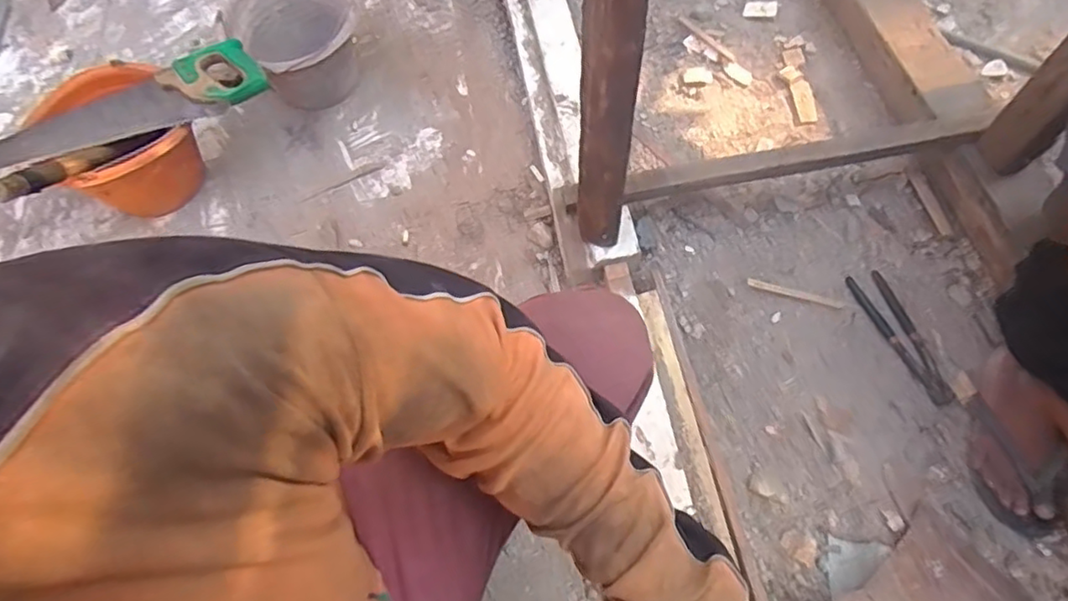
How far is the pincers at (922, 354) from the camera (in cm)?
93.8
